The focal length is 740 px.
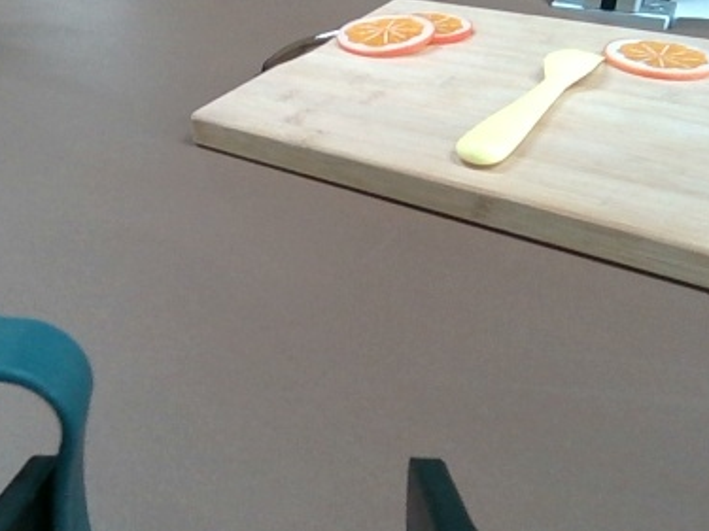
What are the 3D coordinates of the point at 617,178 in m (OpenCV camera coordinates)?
(0.107, -0.036, 0.310)

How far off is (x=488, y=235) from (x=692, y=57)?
0.659ft

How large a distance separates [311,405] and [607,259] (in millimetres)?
135

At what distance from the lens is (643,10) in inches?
20.58

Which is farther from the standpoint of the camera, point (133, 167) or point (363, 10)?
point (363, 10)

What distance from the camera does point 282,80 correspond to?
0.397m

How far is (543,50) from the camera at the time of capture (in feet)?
1.431

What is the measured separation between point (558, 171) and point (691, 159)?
59mm

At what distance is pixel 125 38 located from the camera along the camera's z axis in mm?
505

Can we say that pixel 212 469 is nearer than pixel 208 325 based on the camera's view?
Yes

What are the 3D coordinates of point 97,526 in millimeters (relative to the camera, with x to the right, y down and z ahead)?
(-67, 68, 188)

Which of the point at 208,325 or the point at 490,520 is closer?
the point at 490,520

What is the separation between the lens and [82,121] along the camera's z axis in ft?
1.282

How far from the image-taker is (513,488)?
0.668ft

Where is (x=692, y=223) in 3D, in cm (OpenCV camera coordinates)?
(12.5, -1.6, 28.4)

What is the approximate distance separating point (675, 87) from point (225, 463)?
31.0cm

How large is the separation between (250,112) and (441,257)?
0.436 ft

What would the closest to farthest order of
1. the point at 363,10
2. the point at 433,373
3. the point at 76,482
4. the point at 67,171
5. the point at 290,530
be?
the point at 76,482, the point at 290,530, the point at 433,373, the point at 67,171, the point at 363,10

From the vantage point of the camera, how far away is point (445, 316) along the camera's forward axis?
26.1 cm

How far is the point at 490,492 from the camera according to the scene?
0.202 meters

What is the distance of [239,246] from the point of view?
0.294 m

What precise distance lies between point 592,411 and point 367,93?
8.40 inches

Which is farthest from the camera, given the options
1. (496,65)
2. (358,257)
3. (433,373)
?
(496,65)
